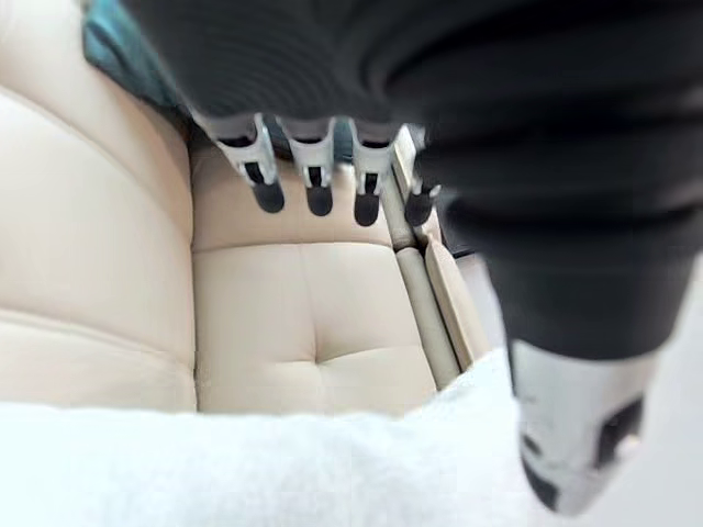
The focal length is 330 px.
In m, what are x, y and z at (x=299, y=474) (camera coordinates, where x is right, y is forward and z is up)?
(-0.014, 0.077, -0.046)

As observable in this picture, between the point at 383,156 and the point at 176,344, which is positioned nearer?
the point at 383,156

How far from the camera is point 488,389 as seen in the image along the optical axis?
100 mm

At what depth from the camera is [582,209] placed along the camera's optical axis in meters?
0.06

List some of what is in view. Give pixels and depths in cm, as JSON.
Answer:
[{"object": "sofa seat", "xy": [308, 295], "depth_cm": 57.0}, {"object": "white fluffy cushion", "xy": [220, 467], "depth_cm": 7.3}]

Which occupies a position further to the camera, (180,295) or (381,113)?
(180,295)

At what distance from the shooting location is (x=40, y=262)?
27.4 centimetres

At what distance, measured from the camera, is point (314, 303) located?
0.57 metres

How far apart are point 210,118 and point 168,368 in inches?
15.91

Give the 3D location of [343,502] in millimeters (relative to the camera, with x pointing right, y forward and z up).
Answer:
(-4, 76, -52)

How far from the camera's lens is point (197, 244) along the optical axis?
21.38 inches

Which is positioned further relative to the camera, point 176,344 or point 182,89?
point 176,344

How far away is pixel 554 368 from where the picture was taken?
2.85 inches

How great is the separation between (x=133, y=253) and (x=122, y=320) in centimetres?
8.7

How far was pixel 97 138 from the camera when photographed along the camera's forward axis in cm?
37.8

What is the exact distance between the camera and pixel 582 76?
0.151ft

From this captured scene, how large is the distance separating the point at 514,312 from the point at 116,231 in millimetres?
427

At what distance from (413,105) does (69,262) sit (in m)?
0.36
